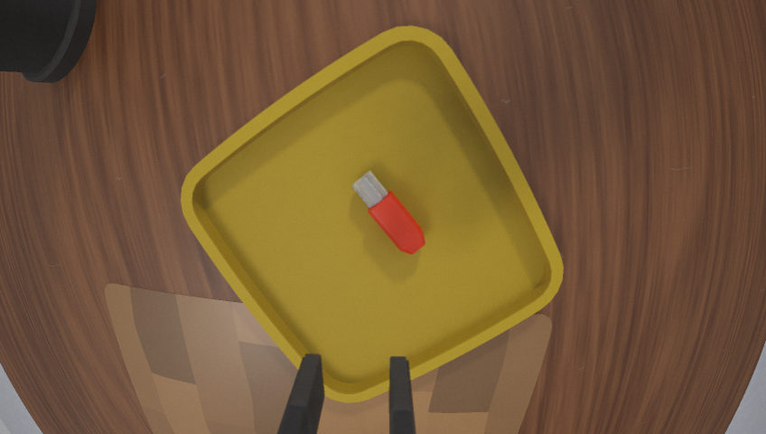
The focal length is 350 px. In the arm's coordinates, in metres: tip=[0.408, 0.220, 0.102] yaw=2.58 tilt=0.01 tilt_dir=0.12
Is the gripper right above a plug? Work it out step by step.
Plug: pixel (390, 214)
Going straight down, the gripper lands at: (366, 291)
Offset right in the picture: about 0.014 m
Offset up in the picture: about 0.050 m
Picture right, in the arm's axes = (cos(yaw), sin(yaw)) = (cos(2.58), sin(2.58)) = (-0.846, 0.533)
Picture up, in the arm's axes = (-sin(yaw), cos(yaw)) = (-0.533, -0.846)
Move = offset right * picture right + offset up * picture up = 0.014 * (-0.846, 0.533) + 0.050 * (-0.533, -0.846) = (-0.038, -0.035) m
Target = tip + move = (0.408, 0.220) + (-0.038, -0.035) = (0.370, 0.185) m
Length of the move = sqrt((-0.038)^2 + (-0.035)^2) = 0.052 m
Lined up (within 0.02 m)? 0.052 >= 0.02, so no
